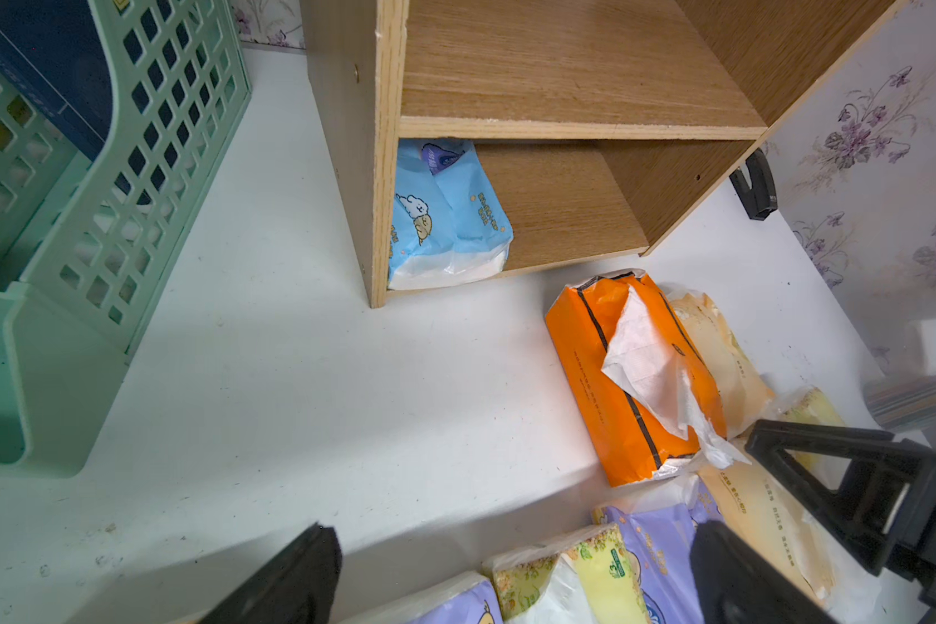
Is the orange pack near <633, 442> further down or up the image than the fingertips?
up
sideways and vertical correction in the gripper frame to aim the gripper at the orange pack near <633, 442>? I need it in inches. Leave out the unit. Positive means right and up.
(+3.6, -4.7)
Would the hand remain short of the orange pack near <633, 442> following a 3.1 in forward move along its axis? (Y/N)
Y
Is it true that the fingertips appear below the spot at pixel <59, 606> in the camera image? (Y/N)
N
